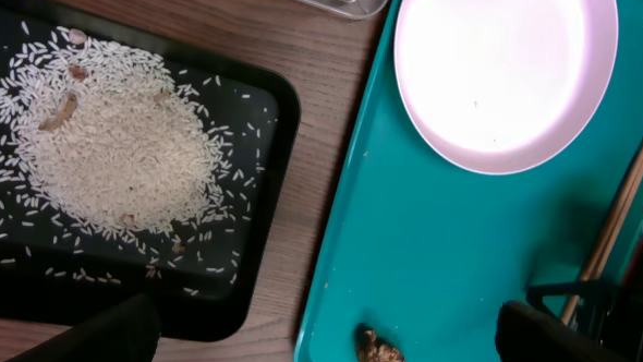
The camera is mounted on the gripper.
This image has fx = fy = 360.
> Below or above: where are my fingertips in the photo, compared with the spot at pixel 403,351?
above
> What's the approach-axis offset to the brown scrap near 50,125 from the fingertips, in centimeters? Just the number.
14.8
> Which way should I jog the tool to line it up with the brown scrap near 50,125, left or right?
left
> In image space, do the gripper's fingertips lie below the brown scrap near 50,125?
yes
